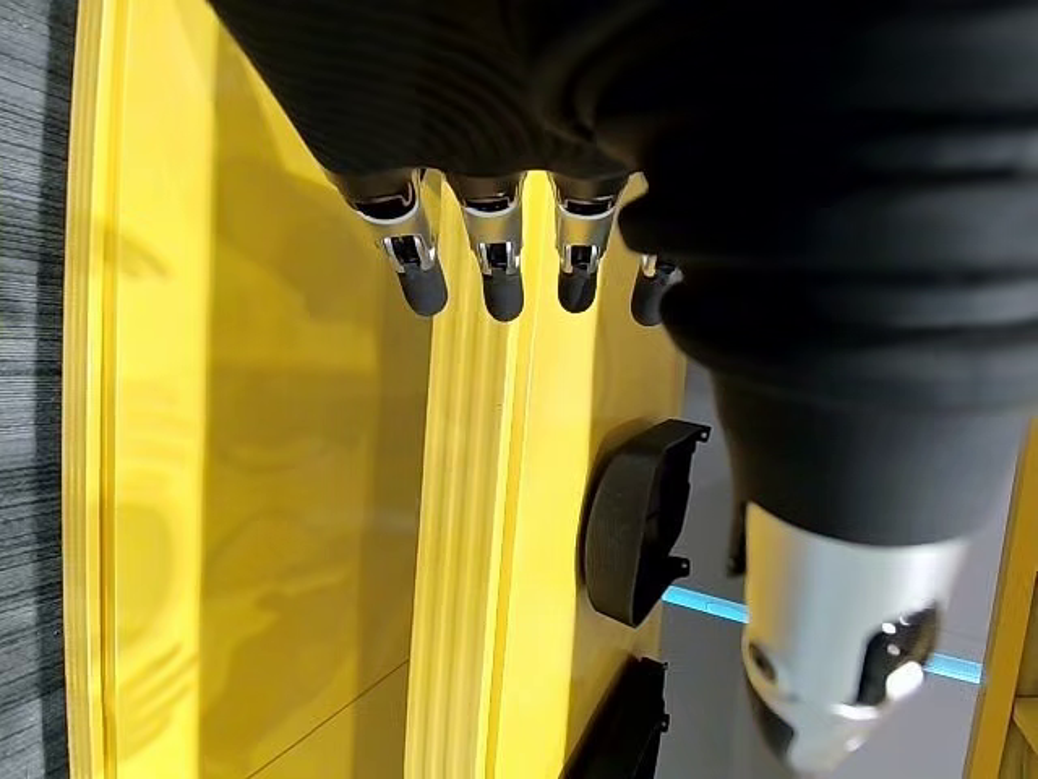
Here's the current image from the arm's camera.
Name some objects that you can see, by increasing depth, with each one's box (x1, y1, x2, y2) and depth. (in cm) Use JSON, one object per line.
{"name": "black plastic part", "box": [631, 263, 675, 326], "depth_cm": 15.3}
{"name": "black plastic part", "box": [397, 263, 448, 316], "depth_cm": 15.5}
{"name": "black plastic part", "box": [558, 268, 597, 313], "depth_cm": 16.6}
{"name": "black plastic part", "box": [482, 268, 524, 323], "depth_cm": 16.7}
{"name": "black plastic part", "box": [563, 659, 670, 779], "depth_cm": 42.4}

